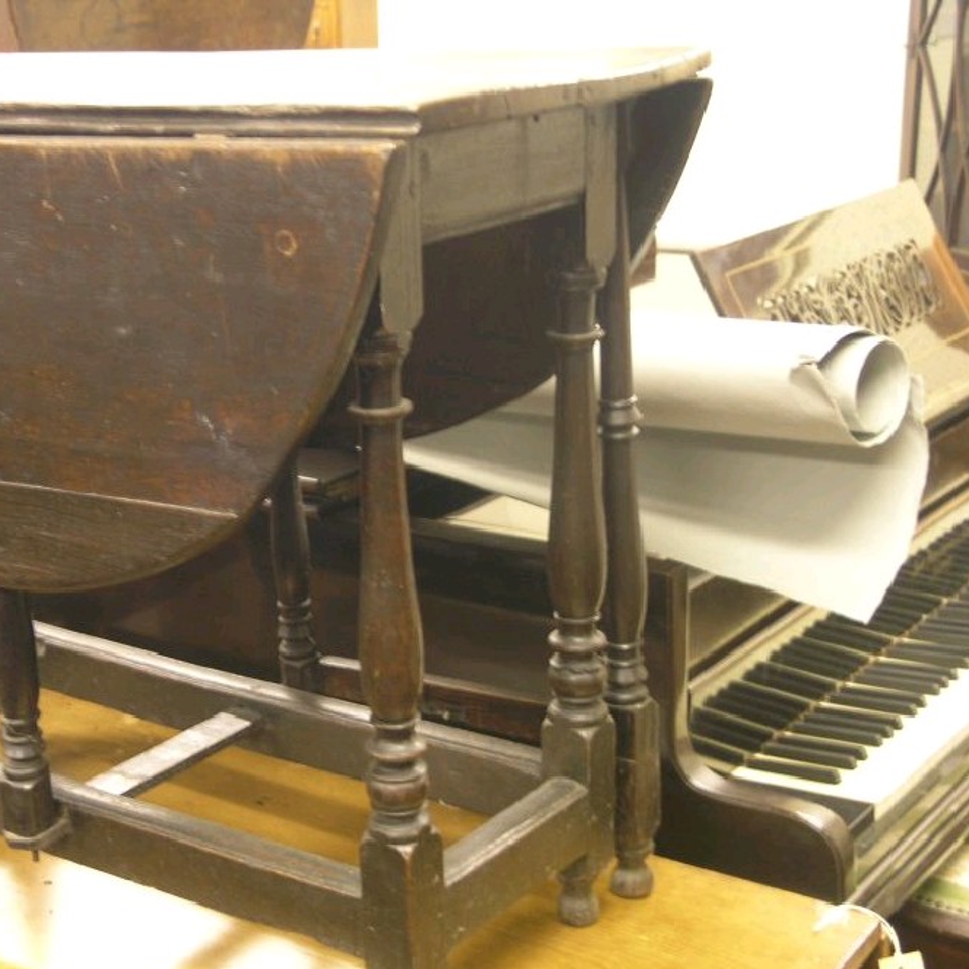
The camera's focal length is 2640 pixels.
<question>When you look at this picture and think about how far things are from the camera, which would you say is nearer, point x=925, y=763 or point x=226, y=158?</question>
<answer>point x=226, y=158</answer>
<question>Which is more close to camera, point x=89, y=753 or point x=447, y=880?</question>
<answer>point x=447, y=880</answer>
<question>What's the camera depth reading for the black piano key at pixel x=796, y=768 (m)?</question>
<answer>2.18m</answer>
